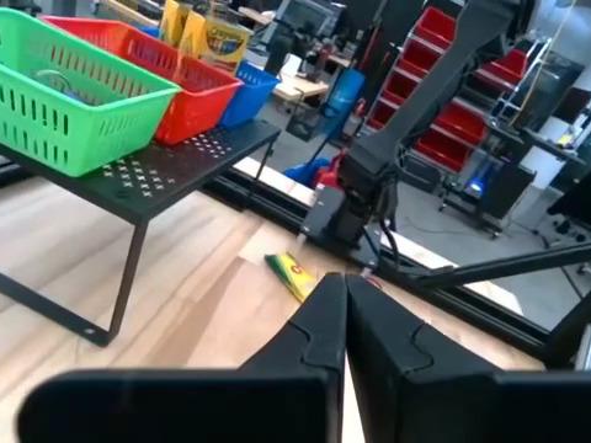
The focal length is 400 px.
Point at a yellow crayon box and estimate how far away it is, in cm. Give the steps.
Pixel: (213, 42)
Endpoints: (183, 33), (243, 51)
Apparent size = √((243 - 183)² + (51 - 33)²) = 63 px
True size ≈ 7.0 cm
Depth = focal length × true size / apparent size = 400 × 7.0 / 63 = 44.4 cm
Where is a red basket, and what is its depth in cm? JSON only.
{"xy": [191, 112], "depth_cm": 34.7}
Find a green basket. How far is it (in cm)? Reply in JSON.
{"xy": [117, 103], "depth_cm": 24.7}
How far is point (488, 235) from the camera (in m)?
3.631
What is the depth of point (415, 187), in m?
3.943
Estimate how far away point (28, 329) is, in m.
0.309
